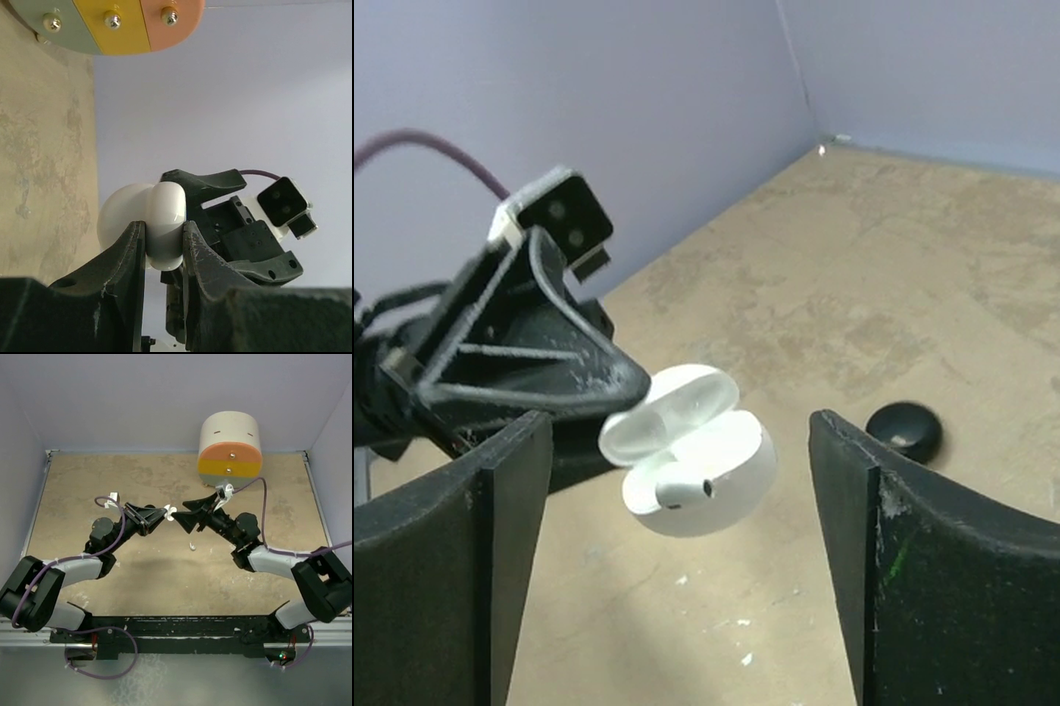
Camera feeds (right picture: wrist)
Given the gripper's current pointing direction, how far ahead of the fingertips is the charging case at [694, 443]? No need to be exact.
Around 1 cm.
